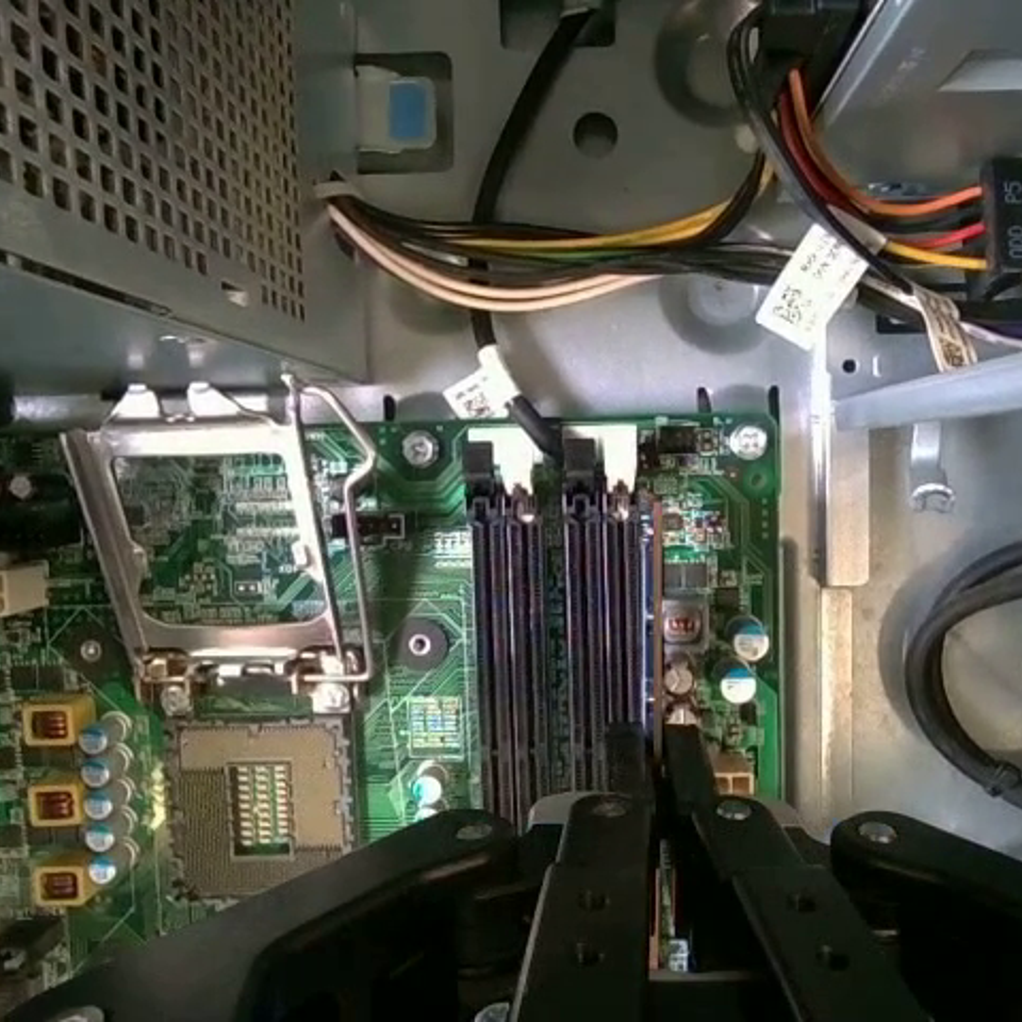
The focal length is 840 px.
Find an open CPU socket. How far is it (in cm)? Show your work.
Pixel: (252, 788)
Endpoints: (172, 814), (351, 799)
Size in pixels = √((351 − 172)² + (814 − 799)²) = 180 px
Real size ≈ 4.1 cm
Distance = focal length × real size ÷ size in pixels = 840 × 4.1 ÷ 180 = 19.1 cm
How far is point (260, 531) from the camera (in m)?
0.19
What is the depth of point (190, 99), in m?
0.11
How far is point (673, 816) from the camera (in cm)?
13.1
